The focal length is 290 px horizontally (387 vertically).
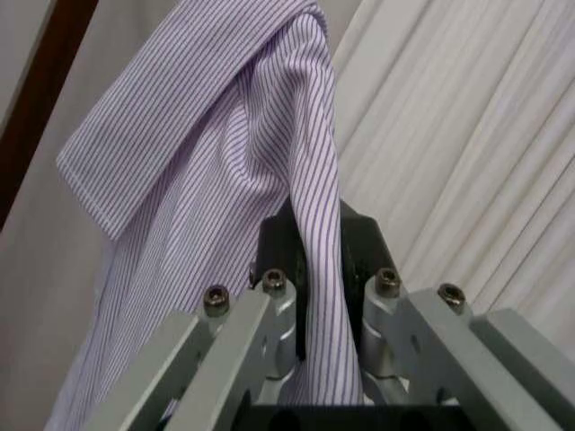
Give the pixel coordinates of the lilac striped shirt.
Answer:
[225,162]

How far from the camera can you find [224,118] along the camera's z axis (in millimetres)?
168

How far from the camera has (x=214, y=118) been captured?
0.168 meters

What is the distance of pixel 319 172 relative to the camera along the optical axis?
0.388ft

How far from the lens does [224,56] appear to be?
157 millimetres
